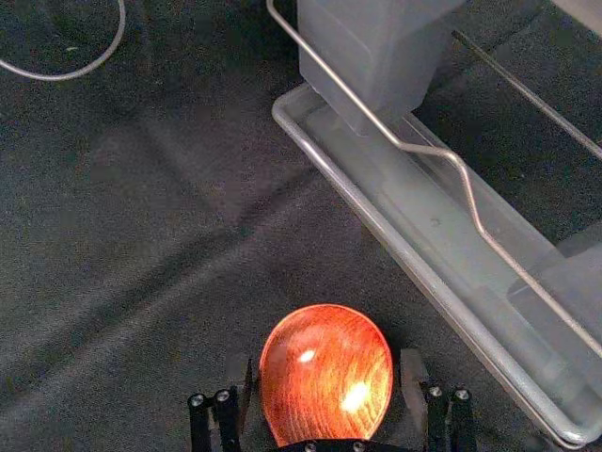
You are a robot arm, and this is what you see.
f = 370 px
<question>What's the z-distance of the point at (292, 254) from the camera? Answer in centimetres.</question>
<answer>21.7 cm.</answer>
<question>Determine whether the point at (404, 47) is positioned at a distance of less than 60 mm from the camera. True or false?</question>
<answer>False.</answer>
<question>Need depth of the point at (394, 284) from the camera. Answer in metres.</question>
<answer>0.209 m.</answer>
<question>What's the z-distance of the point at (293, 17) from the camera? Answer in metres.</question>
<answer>0.282 m.</answer>
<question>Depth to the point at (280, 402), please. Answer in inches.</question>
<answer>7.1 in.</answer>
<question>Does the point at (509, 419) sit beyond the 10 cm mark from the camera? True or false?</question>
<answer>True.</answer>
